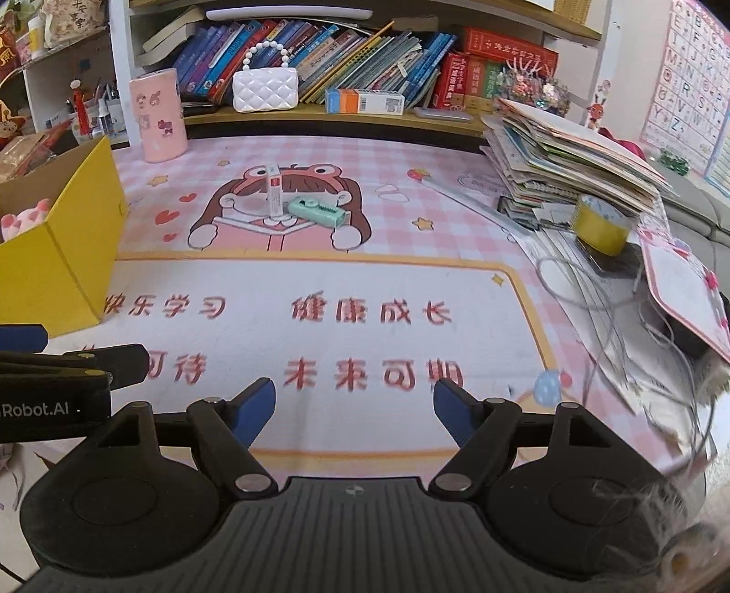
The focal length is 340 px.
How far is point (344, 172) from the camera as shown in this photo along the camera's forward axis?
1.562 feet

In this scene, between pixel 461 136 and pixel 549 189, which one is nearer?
pixel 549 189

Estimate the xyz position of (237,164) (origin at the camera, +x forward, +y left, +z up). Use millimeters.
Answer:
(486, 180, 218)

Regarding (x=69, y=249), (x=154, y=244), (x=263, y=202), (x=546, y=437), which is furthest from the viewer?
(x=263, y=202)

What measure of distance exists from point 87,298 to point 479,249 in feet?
1.34

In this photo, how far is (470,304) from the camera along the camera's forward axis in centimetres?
30.8

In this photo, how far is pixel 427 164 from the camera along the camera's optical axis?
20.44 inches

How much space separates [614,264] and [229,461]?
47.2 cm

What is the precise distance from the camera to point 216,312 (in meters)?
0.28

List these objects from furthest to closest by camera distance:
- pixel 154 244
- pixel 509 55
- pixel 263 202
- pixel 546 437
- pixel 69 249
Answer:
pixel 509 55, pixel 263 202, pixel 154 244, pixel 69 249, pixel 546 437

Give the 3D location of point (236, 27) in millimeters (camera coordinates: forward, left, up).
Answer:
(483, 229, 548)

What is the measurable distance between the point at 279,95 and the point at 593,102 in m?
0.62

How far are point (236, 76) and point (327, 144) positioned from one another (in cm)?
22.9

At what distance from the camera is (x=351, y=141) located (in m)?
0.57

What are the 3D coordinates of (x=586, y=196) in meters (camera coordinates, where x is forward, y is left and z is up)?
(0.378, -0.329, 0.149)

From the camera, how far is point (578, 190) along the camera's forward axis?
0.41 m

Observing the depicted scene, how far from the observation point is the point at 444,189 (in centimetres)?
44.9

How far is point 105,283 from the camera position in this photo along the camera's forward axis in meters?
0.28

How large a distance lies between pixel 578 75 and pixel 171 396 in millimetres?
854

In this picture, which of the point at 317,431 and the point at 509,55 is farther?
the point at 509,55

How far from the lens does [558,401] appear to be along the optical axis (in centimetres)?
23.9

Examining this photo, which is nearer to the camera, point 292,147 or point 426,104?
point 292,147

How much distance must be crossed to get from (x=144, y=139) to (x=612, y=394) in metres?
0.75
